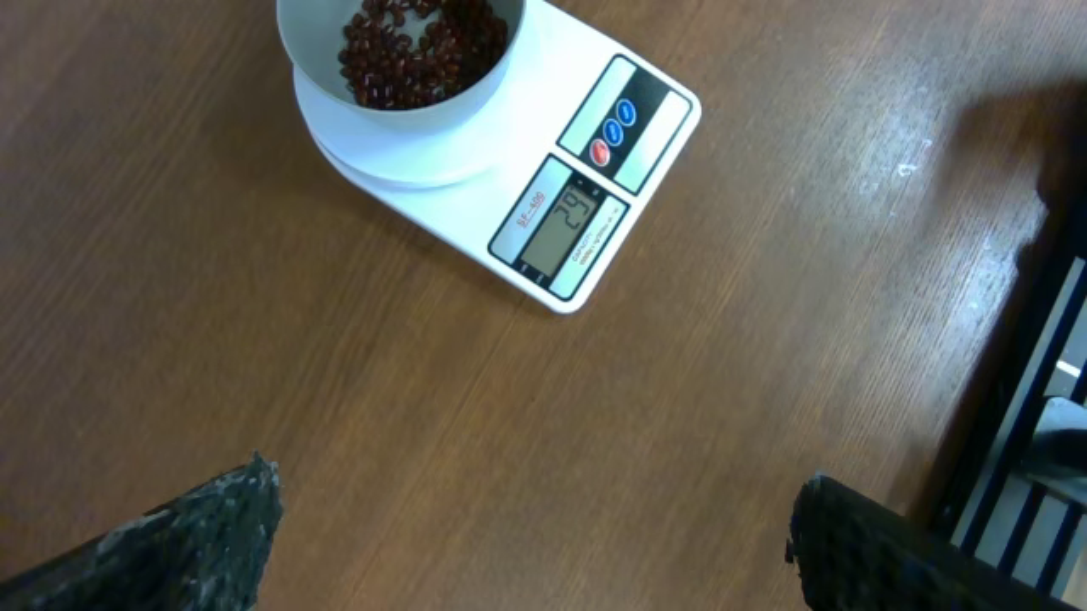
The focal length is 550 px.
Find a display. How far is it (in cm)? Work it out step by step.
Location: (574, 206)
Endpoints: (535, 268), (583, 194)
Span in pixels = sqrt((583 - 535)^2 + (268 - 194)^2) = 88 px
True span ≈ 5.1 cm
Depth = focal length * true span / span in pixels = 550 * 5.1 / 88 = 31.9 cm
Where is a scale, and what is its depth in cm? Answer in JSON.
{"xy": [527, 184], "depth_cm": 31.3}
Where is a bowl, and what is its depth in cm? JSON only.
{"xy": [318, 31], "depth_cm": 28.6}
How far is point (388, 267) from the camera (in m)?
0.331
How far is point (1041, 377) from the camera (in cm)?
29.7
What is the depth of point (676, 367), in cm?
31.9
